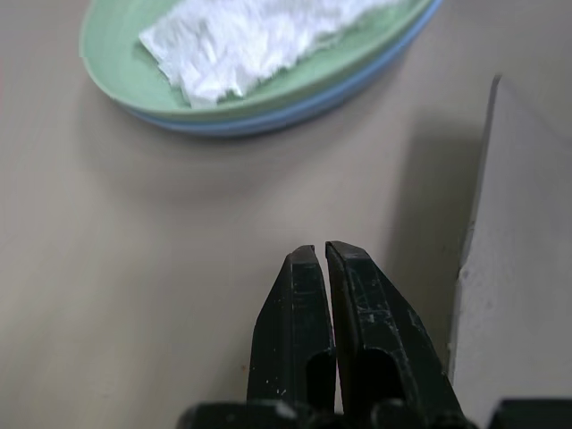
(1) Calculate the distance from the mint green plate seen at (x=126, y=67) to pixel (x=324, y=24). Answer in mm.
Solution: 109 mm
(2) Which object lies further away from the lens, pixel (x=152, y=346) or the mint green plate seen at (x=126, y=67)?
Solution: the mint green plate seen at (x=126, y=67)
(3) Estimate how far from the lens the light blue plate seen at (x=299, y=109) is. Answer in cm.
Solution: 14.6 cm
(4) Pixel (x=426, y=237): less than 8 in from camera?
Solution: yes
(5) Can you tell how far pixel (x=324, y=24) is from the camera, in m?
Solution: 0.159 m
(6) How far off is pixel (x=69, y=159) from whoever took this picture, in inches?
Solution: 7.5 in
